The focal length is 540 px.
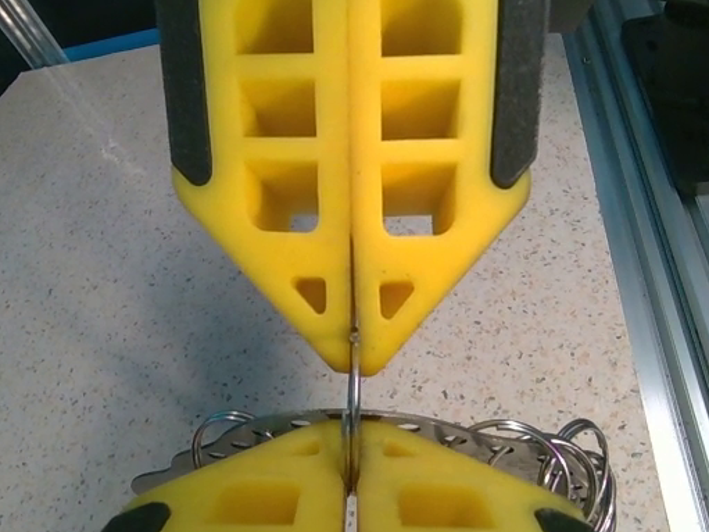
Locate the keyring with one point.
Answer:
(354, 385)

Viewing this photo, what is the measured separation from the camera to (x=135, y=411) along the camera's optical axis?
339mm

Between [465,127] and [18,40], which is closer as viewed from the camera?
[465,127]

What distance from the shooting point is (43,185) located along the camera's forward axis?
53.7cm

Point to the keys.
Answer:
(568,463)

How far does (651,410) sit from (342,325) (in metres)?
0.247

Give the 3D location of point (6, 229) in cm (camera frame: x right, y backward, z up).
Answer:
(-33.3, -50.5, 3.4)

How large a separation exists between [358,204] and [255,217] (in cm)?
1.5

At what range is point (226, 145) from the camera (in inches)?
2.87

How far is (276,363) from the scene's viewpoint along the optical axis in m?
0.336

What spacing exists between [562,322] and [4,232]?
49.6 centimetres

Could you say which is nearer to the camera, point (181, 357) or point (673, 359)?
point (673, 359)

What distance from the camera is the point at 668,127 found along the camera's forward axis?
362 mm

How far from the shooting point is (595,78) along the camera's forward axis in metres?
0.429

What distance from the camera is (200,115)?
72 millimetres

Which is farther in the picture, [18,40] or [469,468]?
[18,40]

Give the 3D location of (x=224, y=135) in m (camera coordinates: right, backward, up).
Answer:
(-0.018, -0.072, 0.018)

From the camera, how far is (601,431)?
259 millimetres

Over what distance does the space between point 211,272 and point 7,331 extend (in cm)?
17.4
